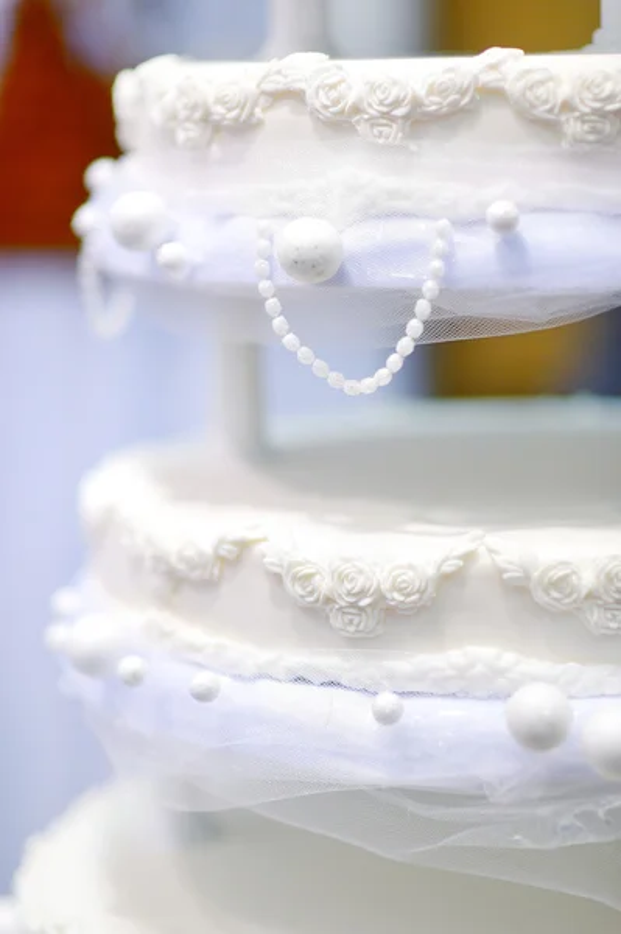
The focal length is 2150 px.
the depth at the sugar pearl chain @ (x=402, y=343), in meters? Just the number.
0.657
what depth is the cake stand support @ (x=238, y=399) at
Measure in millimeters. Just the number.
774
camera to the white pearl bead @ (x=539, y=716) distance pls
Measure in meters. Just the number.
0.634
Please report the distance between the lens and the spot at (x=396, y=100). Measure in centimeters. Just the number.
65.0
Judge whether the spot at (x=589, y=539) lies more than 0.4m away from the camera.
yes
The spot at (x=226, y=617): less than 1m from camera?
yes
